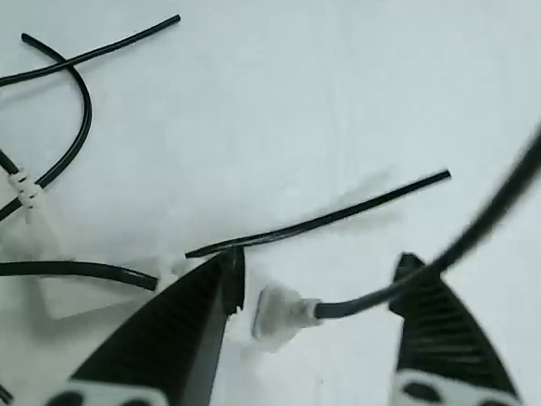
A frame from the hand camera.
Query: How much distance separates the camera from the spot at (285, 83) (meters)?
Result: 0.233 meters
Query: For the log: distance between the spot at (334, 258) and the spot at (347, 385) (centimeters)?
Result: 5.6 centimeters
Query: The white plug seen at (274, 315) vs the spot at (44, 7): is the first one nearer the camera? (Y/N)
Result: Y
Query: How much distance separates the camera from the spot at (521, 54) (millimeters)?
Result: 250 millimeters
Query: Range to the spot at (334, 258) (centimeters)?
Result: 20.3 centimeters
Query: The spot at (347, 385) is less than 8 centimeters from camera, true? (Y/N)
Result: N
